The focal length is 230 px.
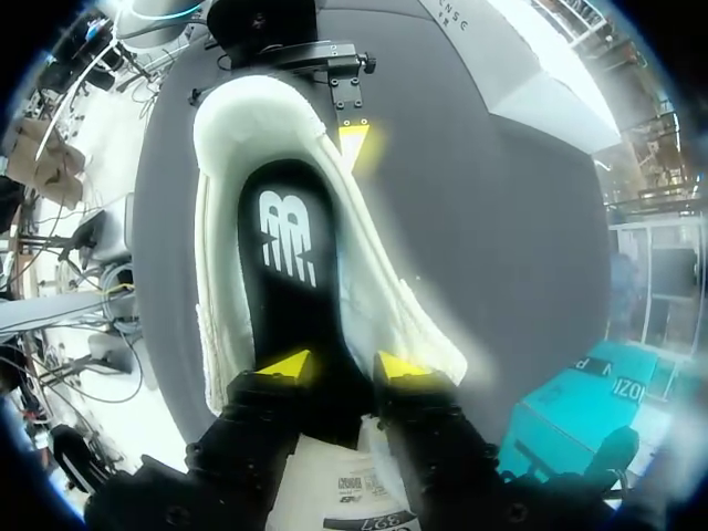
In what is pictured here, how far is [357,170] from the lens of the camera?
6.88 inches

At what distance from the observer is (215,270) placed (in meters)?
0.10

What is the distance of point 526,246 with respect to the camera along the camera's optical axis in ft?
0.62

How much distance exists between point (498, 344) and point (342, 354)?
16.6cm

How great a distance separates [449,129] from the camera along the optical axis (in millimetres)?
181

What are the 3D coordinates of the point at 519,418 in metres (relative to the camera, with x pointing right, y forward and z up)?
(0.212, 0.181, -0.185)

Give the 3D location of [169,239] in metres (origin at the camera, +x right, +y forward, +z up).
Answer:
(-0.156, 0.163, 0.025)

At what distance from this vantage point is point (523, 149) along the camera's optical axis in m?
0.19

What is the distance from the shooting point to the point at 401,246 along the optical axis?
0.18 m

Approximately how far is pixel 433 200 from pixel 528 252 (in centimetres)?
12.5

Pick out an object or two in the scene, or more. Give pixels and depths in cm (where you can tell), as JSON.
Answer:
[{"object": "shoe", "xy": [383, 304]}, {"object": "black insole", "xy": [289, 256], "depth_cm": 13.3}, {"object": "tongue", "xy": [352, 487]}]

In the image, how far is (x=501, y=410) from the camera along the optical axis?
19.3 cm

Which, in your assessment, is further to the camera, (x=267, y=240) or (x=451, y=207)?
(x=451, y=207)

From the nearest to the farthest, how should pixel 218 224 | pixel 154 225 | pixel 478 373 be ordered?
pixel 218 224 → pixel 154 225 → pixel 478 373

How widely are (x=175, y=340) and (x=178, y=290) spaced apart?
0.05m

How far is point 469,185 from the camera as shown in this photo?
18.3 centimetres

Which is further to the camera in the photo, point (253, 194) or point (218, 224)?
point (253, 194)

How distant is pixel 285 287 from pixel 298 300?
11 millimetres
